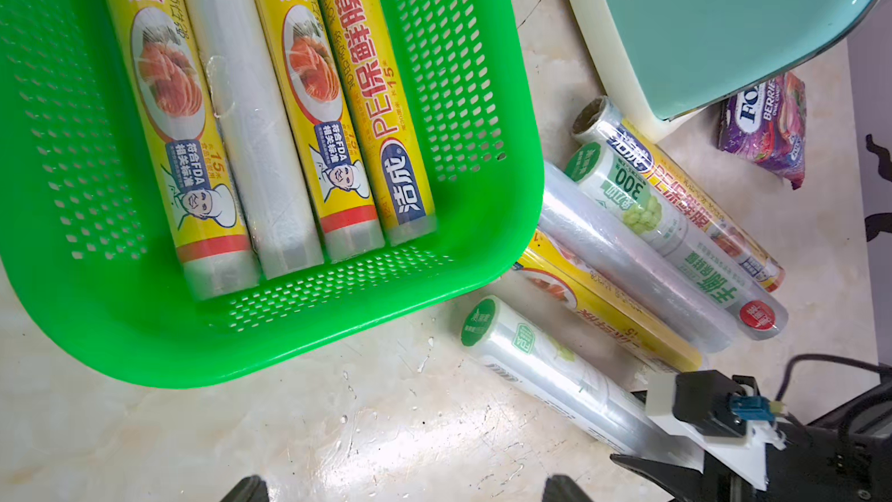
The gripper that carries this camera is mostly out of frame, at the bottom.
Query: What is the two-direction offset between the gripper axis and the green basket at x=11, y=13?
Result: Left 16.5 centimetres; up 11.1 centimetres.
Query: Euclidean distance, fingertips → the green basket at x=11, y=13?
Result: 23.8 centimetres.
